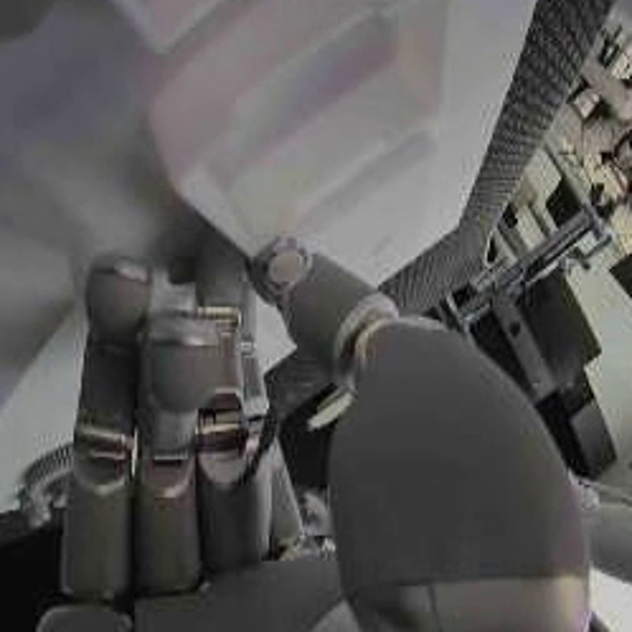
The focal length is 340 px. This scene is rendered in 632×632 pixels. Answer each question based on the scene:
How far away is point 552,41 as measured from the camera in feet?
0.44

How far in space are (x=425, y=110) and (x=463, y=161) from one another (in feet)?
0.34

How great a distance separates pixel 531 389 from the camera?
99.8 cm

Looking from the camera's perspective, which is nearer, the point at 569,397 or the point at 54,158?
the point at 54,158

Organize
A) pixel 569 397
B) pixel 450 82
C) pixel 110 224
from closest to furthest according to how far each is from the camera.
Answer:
pixel 110 224 → pixel 450 82 → pixel 569 397

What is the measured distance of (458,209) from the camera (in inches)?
9.53

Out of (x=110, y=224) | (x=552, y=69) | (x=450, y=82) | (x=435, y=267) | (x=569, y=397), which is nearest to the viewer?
(x=110, y=224)

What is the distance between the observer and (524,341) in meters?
1.04

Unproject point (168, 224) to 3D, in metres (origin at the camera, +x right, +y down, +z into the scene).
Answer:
(-0.043, -0.022, 0.095)

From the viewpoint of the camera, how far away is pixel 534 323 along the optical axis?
1079 mm

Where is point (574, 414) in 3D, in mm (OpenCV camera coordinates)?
(2589, 729, 2767)

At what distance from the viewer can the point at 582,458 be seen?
2685 millimetres

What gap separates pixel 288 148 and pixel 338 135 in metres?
0.01

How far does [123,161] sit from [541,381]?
1.25 meters

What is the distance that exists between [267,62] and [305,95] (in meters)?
0.03

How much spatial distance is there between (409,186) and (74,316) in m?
0.15

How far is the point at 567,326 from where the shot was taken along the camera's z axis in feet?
3.43

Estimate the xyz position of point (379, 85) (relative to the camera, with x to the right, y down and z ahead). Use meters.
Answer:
(0.019, -0.055, 0.092)

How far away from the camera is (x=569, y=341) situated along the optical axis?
3.375ft

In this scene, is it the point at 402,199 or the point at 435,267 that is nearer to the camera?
the point at 402,199

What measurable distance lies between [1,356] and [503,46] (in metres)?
0.20

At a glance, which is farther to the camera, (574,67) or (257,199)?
(574,67)

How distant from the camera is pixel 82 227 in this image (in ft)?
0.24
